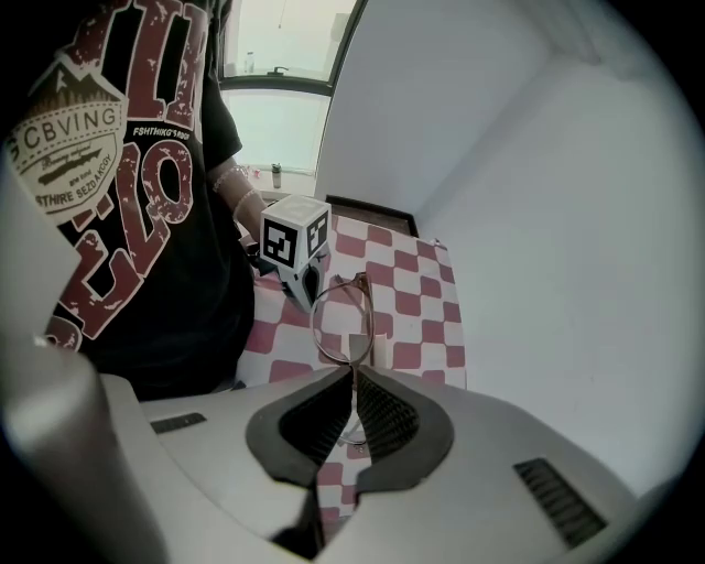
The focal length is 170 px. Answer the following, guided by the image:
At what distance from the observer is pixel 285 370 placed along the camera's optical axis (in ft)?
0.973

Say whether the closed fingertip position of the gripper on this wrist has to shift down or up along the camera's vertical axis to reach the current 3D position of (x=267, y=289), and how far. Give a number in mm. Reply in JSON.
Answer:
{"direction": "up", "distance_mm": 38}

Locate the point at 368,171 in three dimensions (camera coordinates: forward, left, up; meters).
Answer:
(1.164, -0.109, 0.878)

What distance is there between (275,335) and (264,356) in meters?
0.048

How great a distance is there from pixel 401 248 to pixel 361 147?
96.4 cm

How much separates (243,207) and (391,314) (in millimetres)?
381

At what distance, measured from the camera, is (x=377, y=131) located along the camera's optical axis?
0.866m

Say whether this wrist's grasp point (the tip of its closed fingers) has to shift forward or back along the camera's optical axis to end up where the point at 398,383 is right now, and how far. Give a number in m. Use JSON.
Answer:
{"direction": "back", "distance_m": 0.027}

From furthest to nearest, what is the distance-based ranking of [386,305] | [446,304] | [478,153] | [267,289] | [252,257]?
1. [478,153]
2. [446,304]
3. [386,305]
4. [267,289]
5. [252,257]

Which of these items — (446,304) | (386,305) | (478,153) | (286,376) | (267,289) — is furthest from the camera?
(478,153)

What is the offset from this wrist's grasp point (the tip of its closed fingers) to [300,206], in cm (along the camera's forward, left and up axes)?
(8.7, 6.2, 14.9)

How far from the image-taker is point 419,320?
43.6cm

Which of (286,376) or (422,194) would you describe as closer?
(286,376)

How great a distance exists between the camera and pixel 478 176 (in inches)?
34.37

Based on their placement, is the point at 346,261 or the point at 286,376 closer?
the point at 286,376

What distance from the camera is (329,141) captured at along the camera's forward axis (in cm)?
92.9

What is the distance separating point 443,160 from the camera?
3.343ft

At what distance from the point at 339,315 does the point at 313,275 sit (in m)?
0.125

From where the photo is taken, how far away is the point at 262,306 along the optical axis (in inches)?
12.85

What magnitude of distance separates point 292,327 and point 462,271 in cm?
114.9

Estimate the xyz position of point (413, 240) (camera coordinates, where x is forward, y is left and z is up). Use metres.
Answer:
(0.547, -0.204, 0.145)

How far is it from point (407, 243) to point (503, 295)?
0.732 m

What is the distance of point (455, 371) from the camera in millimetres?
411

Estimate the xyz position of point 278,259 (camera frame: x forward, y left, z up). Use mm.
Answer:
(203, 99, 30)

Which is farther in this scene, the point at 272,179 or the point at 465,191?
the point at 272,179

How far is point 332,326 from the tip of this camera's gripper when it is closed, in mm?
258

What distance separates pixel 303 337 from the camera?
13.05 inches
